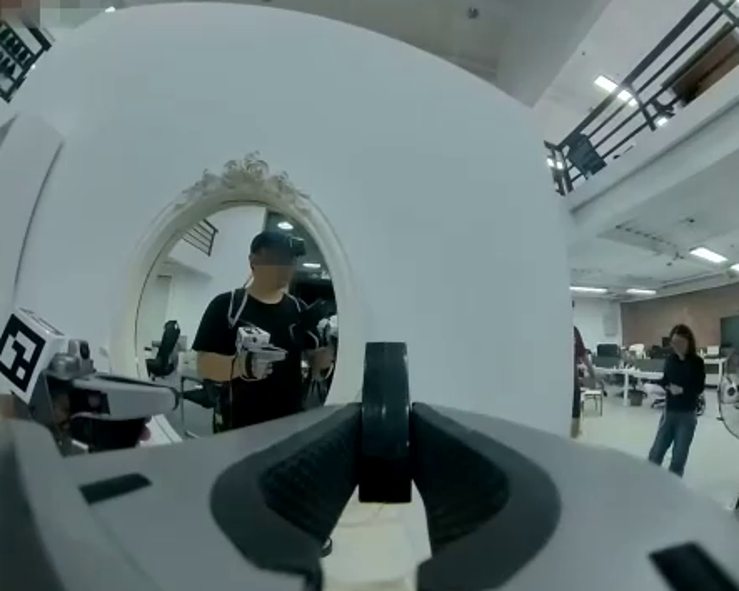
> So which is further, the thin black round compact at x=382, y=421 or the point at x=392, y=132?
the point at x=392, y=132
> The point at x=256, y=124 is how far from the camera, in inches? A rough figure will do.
about 20 in
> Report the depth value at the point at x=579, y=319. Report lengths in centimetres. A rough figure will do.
about 417 cm
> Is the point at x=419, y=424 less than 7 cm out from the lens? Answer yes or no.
no
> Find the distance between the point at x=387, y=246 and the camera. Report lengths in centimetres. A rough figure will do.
about 51 cm
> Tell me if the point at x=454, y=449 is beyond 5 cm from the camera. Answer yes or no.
yes
